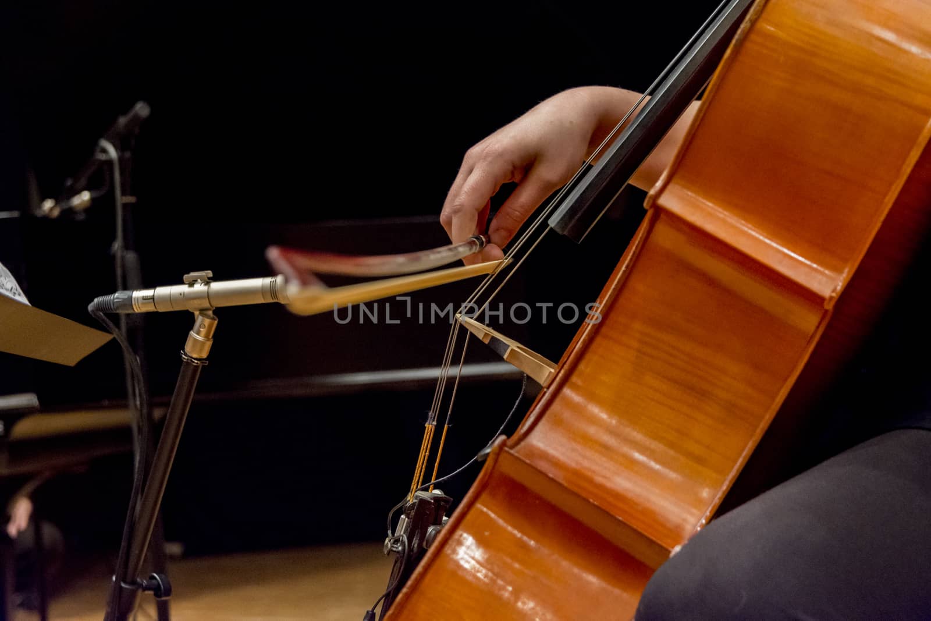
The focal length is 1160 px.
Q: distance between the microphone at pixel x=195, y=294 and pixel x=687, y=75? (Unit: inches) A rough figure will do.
18 in.

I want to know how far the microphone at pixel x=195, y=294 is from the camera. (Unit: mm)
874 mm.

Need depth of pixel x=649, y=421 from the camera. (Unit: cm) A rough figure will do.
93 cm.

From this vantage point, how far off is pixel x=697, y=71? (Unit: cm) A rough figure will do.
98 cm.

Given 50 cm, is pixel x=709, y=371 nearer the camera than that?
Nope.

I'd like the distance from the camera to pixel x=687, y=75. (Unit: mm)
982 mm.

